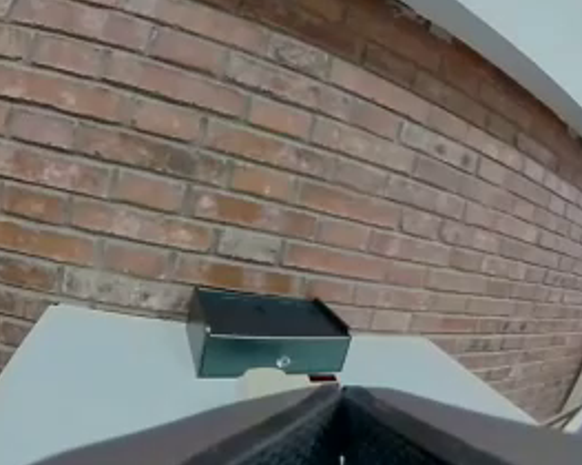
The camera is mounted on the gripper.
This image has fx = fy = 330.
Operator: depth from camera for pixel (578, 169)
(in millimetres) Roughly is fine. Leave out the unit.
Robot: 864
Operator: How far off is pixel (481, 36) from pixel (43, 211), in millimetres? Roughly is fine. Leave out the unit.
Robot: 853
Operator: What's the camera's distance to pixel (359, 450), in millimetres? Roughly is fine. Leave out the unit.
Robot: 94
Operator: What distance separates pixel (359, 450) from pixel (578, 169), in millimetres? Roughly is fine. Leave out the unit.
Robot: 1244
